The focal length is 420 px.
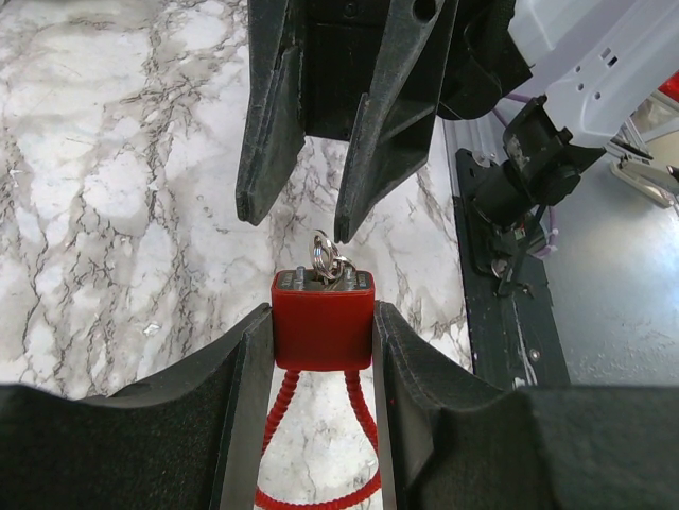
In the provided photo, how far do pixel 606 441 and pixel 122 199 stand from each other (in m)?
0.351

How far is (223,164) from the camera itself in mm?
379

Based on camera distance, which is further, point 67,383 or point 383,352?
point 67,383

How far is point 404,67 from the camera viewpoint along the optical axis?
0.137m

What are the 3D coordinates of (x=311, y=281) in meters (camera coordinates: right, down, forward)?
(-0.010, 0.007, 0.137)

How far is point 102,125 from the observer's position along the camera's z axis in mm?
345

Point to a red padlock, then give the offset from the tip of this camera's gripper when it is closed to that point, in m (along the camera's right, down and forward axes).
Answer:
(323,319), offset (0.001, 0.000, -0.017)

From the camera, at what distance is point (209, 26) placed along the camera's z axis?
473 mm

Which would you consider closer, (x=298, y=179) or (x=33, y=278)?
(x=33, y=278)

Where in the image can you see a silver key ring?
[327, 255]

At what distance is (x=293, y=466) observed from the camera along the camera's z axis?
0.276m

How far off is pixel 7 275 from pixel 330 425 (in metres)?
0.234

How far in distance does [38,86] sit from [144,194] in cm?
12.9

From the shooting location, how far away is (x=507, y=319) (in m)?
0.436

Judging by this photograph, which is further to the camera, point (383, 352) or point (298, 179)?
point (298, 179)

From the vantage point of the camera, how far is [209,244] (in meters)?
0.332

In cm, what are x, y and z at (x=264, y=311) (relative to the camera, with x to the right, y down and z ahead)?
(-2.5, 1.6, 13.0)

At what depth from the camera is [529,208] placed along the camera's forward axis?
0.467m

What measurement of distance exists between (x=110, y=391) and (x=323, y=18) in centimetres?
23.8
